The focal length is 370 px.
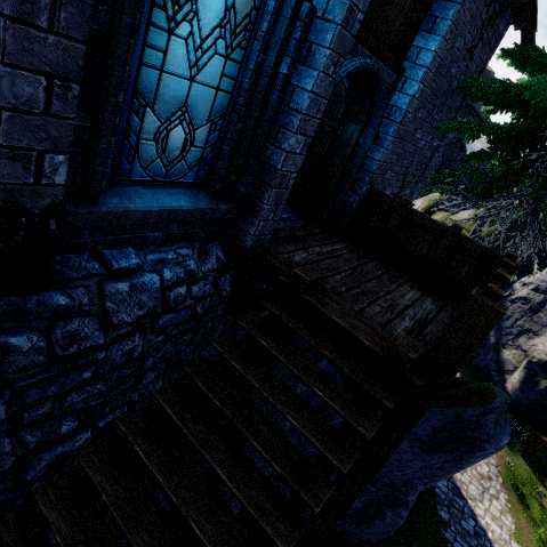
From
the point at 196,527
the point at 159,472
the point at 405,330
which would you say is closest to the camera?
the point at 196,527

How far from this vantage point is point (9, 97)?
2095 millimetres

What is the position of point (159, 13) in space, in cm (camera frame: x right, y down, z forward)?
(-94, -215, 290)

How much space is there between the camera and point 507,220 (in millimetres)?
8158

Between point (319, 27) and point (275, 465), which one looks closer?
point (275, 465)

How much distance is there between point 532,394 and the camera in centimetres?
1991

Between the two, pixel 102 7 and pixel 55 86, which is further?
pixel 102 7

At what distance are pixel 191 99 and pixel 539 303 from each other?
2474 centimetres

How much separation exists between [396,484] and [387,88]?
8174 millimetres

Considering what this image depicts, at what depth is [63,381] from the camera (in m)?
3.45

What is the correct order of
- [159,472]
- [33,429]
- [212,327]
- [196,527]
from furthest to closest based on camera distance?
[212,327]
[33,429]
[159,472]
[196,527]

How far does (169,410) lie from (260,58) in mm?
3747

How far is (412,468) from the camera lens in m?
7.79

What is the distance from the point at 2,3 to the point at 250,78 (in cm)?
244

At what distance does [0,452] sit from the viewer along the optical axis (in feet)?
11.0

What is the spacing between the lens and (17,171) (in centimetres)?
236

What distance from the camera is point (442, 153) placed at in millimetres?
34756

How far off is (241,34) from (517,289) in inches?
985

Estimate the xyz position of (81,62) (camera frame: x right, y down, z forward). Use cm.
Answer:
(-122, -135, 226)

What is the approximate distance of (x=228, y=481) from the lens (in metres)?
3.22

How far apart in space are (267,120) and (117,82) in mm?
1988

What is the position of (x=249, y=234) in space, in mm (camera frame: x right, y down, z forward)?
(-332, -551, 5036)

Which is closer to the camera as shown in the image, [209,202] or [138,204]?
[138,204]
